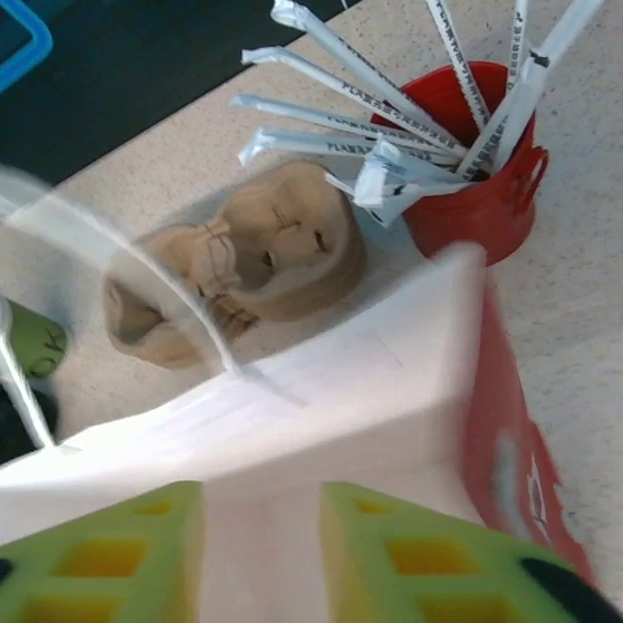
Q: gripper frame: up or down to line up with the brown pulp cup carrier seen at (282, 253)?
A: Down
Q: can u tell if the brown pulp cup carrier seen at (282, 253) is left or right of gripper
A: Right
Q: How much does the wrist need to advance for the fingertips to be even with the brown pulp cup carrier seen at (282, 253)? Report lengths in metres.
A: 0.324 m
